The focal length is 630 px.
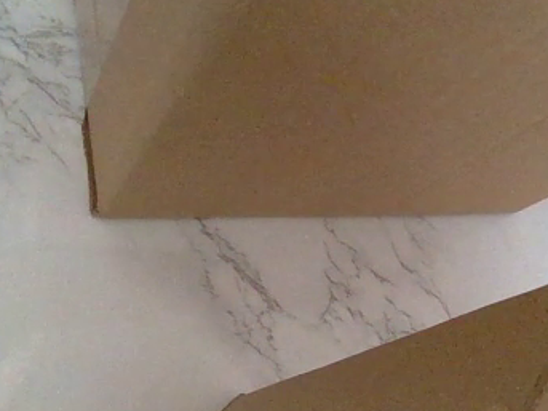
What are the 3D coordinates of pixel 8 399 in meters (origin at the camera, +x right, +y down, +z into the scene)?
(-0.084, 0.062, 0.200)

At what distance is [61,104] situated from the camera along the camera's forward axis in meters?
0.25

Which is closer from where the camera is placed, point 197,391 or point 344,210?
point 197,391

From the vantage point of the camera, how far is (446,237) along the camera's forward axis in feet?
1.02

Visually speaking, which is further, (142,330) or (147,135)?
(142,330)

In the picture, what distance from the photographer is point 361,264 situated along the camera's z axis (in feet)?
0.93

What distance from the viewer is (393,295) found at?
0.931ft

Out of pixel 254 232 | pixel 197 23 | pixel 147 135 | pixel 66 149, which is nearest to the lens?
pixel 197 23

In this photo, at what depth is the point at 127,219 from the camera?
241 mm

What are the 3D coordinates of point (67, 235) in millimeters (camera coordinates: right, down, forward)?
(-74, 11, 229)

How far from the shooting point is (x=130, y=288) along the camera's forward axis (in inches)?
9.10

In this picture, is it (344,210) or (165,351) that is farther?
(344,210)

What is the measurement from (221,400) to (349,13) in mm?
151

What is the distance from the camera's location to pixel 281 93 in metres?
0.17

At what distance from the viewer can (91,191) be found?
0.786 ft

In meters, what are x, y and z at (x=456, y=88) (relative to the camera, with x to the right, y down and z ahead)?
(0.052, -0.033, 0.179)

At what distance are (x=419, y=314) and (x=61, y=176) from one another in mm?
166

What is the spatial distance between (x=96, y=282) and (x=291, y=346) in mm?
80

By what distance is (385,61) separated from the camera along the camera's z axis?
15.8 centimetres

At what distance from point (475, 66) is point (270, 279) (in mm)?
126

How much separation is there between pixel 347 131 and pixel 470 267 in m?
0.15

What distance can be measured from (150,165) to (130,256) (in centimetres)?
5.3

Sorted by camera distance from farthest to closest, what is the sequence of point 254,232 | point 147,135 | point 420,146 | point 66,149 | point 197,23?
point 254,232
point 66,149
point 420,146
point 147,135
point 197,23
